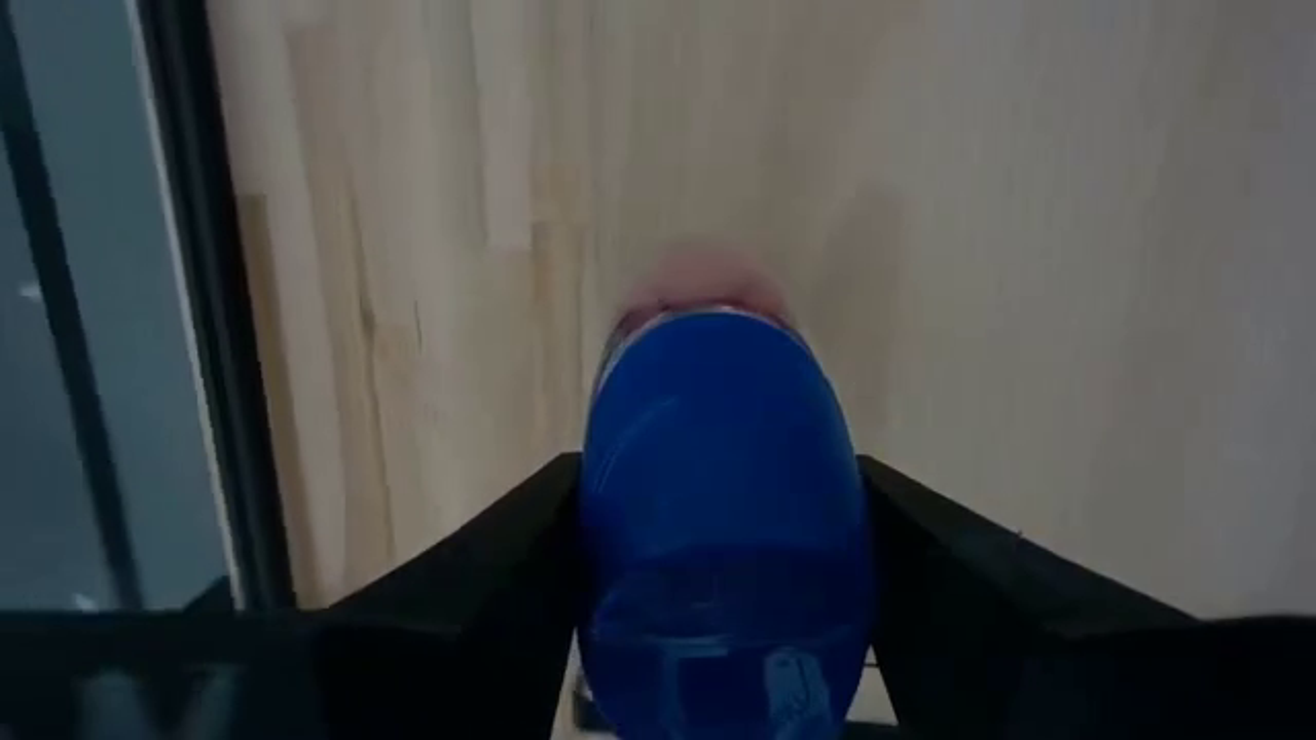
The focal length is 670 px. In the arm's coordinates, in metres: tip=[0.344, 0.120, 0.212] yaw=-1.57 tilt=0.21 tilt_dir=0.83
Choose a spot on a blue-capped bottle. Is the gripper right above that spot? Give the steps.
Blue-capped bottle: pixel (718, 512)
Going straight down, the gripper lands at: (723, 493)
Offset right in the picture ~ 0.001 m
Offset up in the picture ~ 0.008 m, after correcting for the viewing angle (in raw pixels, the point is below the landing spot)
Picture right, in the arm's axes = (cos(yaw), sin(yaw)) = (cos(-1.57), sin(-1.57)) = (0.001, -1.000)
Picture up, in the arm's axes = (-sin(yaw), cos(yaw)) = (1.000, 0.001)
Move = offset right * picture right + offset up * picture up = 0.001 * (0.001, -1.000) + 0.008 * (1.000, 0.001) = (0.008, -0.001) m
New position = tip + move = (0.344, 0.120) + (0.008, -0.001) = (0.352, 0.119) m
Distance to move = sqrt(0.008**2 + (-0.001)**2) = 0.008 m
Lined up (within 0.02 m)? 0.008 < 0.02, so yes
